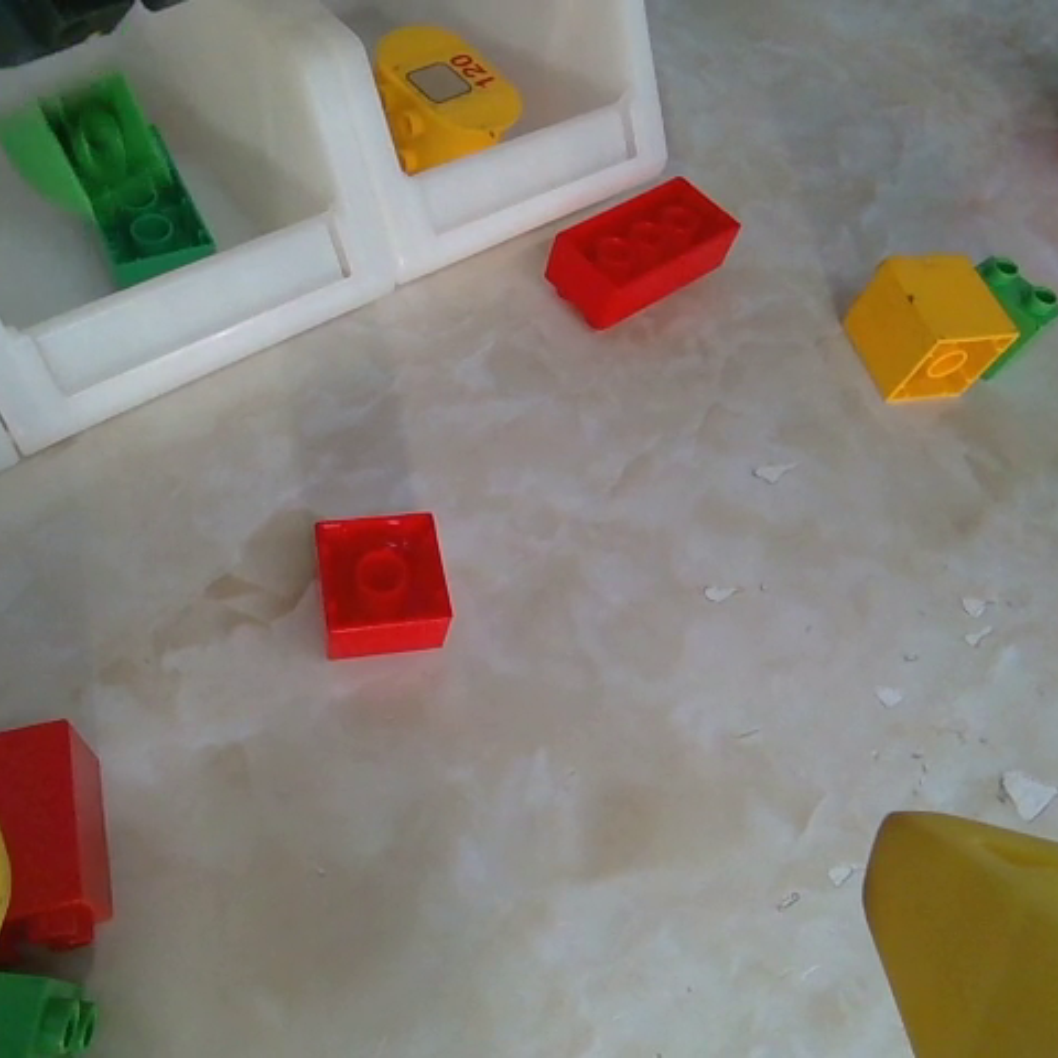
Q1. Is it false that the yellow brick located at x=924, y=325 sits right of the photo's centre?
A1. No

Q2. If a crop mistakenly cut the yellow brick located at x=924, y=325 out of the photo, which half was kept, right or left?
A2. Left

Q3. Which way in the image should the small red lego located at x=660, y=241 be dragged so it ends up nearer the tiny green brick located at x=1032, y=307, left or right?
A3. Right

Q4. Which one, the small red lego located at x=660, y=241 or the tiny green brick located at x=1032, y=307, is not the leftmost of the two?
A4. The tiny green brick

